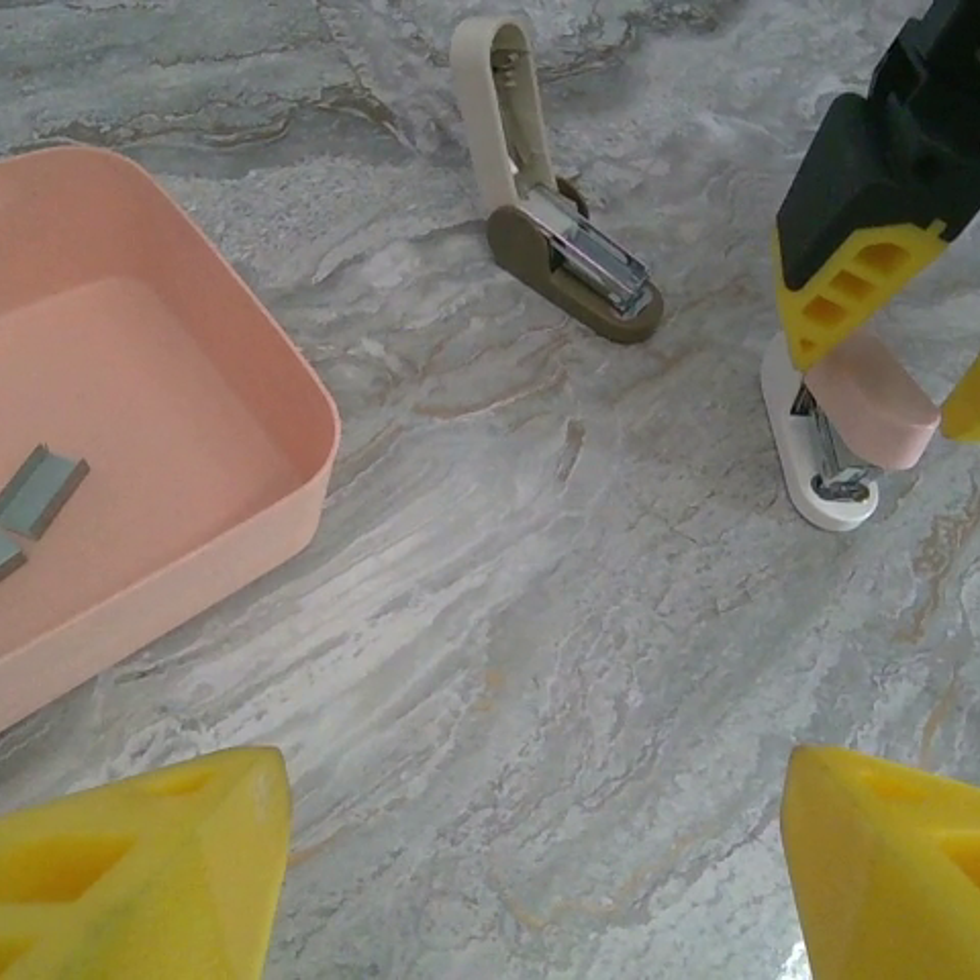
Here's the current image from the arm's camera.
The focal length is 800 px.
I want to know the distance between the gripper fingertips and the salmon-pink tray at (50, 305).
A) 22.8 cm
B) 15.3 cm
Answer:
A
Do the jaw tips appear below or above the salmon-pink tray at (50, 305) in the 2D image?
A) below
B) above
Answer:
A
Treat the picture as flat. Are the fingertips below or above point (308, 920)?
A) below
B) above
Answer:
B
